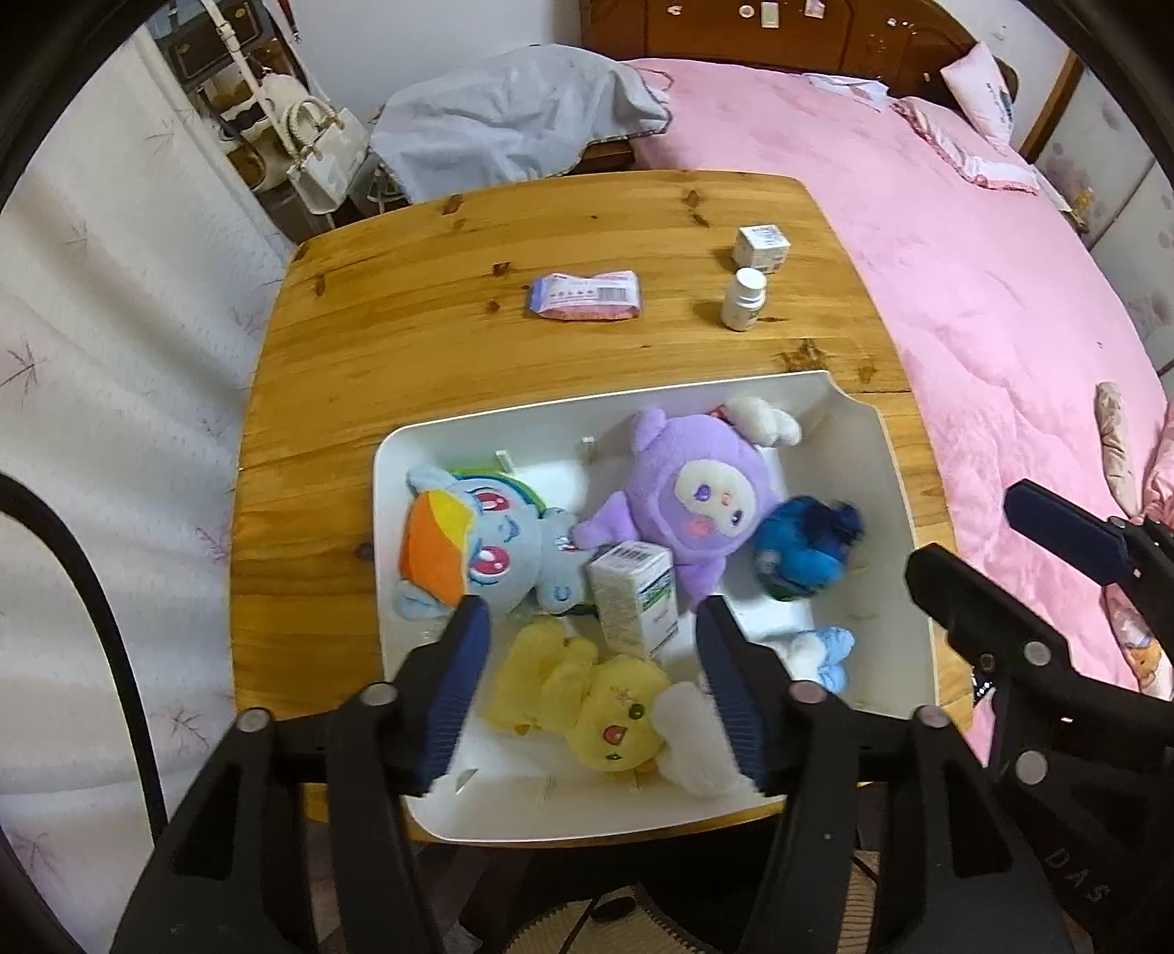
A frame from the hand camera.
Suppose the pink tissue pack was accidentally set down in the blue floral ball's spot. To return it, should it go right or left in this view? Left
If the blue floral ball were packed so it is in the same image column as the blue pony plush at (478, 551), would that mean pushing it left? Yes
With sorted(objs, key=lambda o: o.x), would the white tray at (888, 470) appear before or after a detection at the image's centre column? After
